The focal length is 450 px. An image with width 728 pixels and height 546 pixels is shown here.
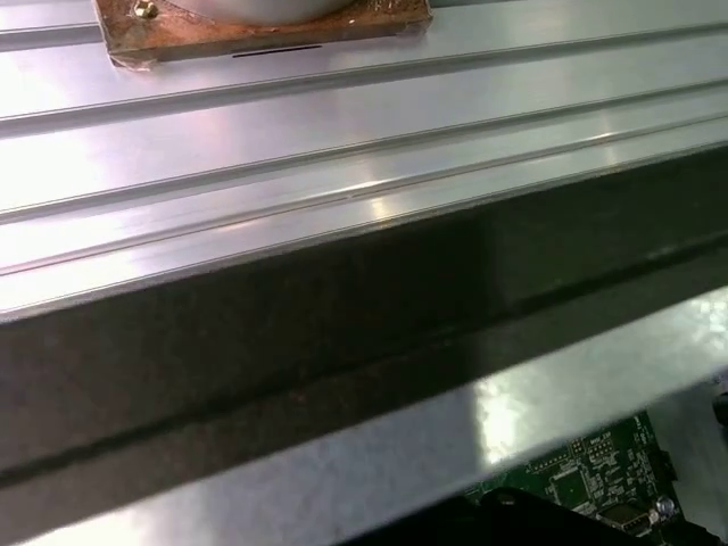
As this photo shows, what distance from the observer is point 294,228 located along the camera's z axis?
20.9 cm

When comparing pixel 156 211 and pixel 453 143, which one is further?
pixel 453 143

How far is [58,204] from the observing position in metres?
0.186

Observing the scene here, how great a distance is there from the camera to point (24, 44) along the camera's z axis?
0.637 feet

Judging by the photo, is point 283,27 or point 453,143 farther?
point 453,143

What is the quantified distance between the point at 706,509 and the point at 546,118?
216 mm

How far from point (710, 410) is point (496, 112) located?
0.631 ft

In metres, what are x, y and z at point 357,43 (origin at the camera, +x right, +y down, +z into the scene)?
(-0.002, -0.121, 0.232)

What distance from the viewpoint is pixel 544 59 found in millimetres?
258

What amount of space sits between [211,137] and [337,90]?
0.067 m

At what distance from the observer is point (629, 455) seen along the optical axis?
0.659ft

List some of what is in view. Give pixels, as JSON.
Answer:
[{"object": "case wall", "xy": [341, 341]}]

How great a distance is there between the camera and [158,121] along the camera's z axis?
0.665ft

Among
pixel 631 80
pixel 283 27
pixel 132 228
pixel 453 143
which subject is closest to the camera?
pixel 132 228

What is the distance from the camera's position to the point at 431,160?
0.760 ft

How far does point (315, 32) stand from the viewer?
0.721 ft

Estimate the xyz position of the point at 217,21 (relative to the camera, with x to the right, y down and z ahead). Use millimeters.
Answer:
(-66, -119, 207)

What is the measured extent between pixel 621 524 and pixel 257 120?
23.7cm
